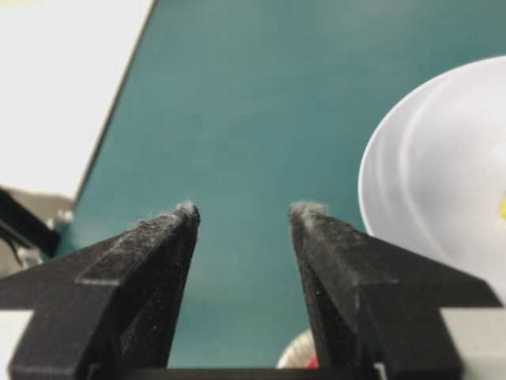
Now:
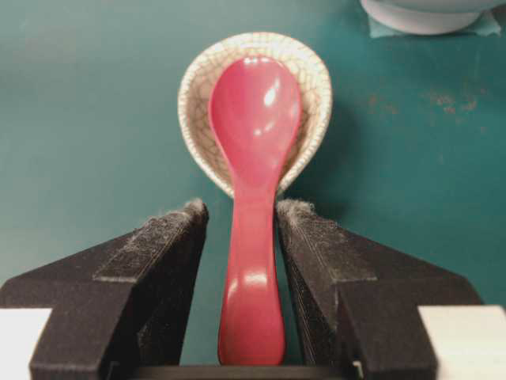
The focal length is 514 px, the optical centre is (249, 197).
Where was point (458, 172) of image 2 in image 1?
out of view
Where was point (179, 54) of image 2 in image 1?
[282, 295]
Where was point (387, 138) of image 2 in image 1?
out of view
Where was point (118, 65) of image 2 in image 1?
[233, 302]
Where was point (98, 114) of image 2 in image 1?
[214, 360]
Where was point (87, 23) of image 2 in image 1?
[211, 245]
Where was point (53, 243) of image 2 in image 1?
out of view
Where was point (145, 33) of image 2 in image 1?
[256, 264]
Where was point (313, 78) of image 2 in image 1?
out of view
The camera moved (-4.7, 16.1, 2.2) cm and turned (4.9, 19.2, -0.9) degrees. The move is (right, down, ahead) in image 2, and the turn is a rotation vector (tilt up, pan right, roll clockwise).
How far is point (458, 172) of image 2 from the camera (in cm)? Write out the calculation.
Same point in image 1: out of view, so can't triangulate
Estimated depth ≈ 21.1 cm
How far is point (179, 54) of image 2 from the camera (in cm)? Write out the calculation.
Same point in image 1: (282, 295)
Lens distortion: small
Without the rotation = (282, 295) rotated by (-4.9, -19.2, 0.9) degrees = (103, 345)
Parallax in y = 345 - 54 = 291 px
Pixels from centre = 345 - 197 = 148 px
Depth = (focal length * move down - pixels from centre * move ahead) / parallax = (514 * 16.1 - 148 * 2.2) / 291 = (8275.4 - 325.6) / 291 = 7949.8 / 291 = 27.3 cm
